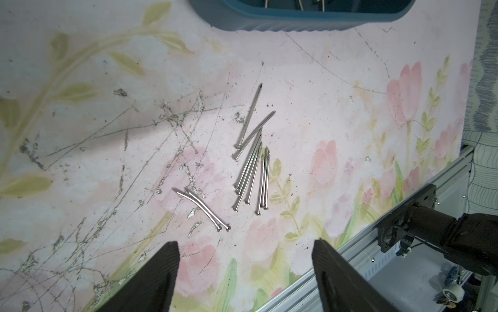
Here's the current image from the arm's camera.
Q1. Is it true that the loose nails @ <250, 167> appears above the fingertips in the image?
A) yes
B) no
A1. A

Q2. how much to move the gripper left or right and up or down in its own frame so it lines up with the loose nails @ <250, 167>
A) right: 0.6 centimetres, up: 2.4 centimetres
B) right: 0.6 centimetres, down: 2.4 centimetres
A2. B

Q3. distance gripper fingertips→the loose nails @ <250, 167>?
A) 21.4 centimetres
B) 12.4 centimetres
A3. B

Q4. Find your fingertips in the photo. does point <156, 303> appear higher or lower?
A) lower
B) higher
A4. A

